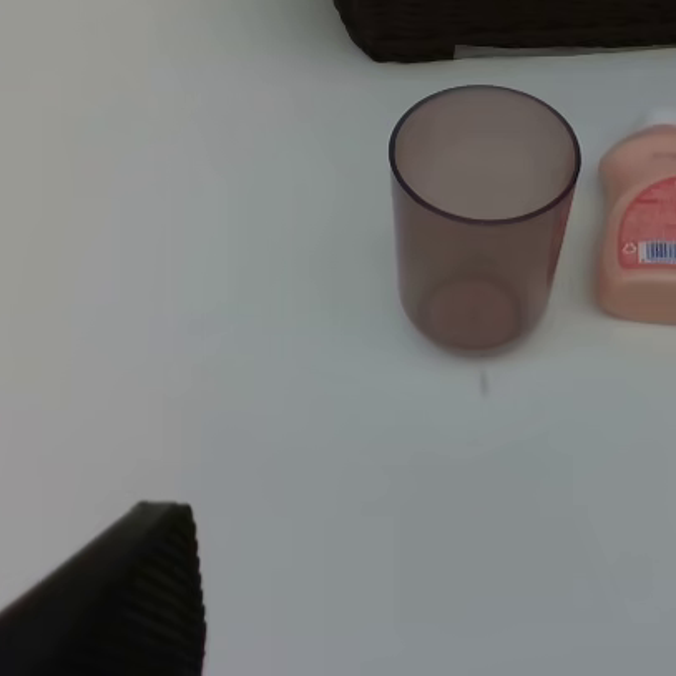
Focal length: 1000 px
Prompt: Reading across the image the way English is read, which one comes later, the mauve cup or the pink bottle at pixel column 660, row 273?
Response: the pink bottle

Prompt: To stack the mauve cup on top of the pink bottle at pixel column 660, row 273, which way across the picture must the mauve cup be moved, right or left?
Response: right

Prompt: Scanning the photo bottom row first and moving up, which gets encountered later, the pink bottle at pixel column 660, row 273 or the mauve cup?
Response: the mauve cup

